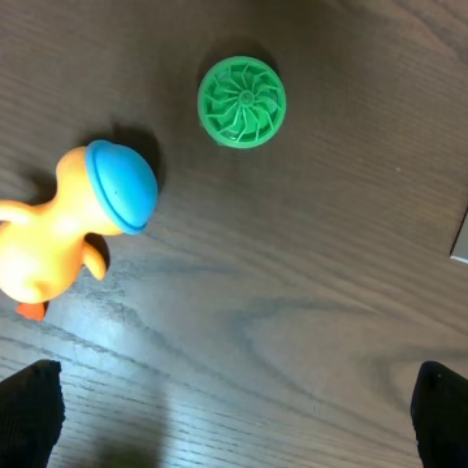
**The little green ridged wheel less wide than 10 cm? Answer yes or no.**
yes

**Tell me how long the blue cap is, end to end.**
about 5.0 cm

